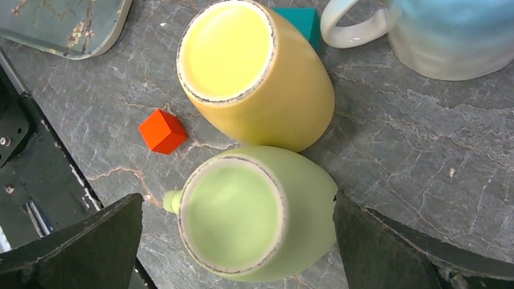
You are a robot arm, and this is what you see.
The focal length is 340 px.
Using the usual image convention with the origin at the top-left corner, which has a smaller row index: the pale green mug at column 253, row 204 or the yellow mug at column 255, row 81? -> The yellow mug.
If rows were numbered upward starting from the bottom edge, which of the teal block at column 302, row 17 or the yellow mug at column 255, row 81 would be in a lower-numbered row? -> The yellow mug.
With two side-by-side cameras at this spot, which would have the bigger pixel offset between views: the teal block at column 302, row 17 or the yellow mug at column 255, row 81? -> The yellow mug.
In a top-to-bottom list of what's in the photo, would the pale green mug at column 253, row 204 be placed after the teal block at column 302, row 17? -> Yes.
